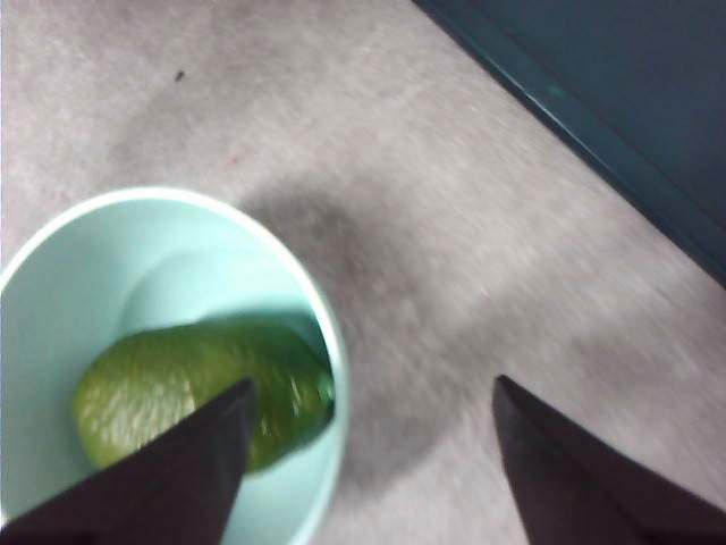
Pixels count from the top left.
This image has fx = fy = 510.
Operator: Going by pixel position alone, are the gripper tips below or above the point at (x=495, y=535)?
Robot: above
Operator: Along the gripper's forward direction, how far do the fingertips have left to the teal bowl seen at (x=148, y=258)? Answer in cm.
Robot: 6.7 centimeters
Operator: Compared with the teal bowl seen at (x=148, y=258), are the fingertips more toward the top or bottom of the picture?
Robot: bottom
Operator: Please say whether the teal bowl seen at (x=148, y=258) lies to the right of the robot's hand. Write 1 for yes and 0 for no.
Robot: 0
